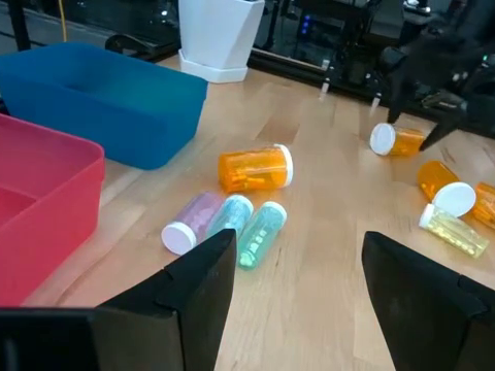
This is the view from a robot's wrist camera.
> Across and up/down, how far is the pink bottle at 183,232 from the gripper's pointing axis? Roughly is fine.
Left: 8 centimeters and down: 6 centimeters.
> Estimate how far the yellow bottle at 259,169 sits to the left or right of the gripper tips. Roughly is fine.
Left: 2 centimeters.
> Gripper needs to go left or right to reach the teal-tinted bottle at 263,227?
Left.
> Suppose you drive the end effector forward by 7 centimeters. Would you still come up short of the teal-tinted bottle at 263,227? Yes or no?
Yes.
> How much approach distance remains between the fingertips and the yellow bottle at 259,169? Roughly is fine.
22 centimeters.
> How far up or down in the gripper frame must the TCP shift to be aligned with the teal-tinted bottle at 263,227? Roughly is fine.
Down: 7 centimeters.
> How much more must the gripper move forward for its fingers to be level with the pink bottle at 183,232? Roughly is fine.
13 centimeters.
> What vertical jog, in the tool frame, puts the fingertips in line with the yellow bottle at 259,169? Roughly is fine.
Down: 4 centimeters.
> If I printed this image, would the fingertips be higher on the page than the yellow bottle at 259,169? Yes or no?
No.
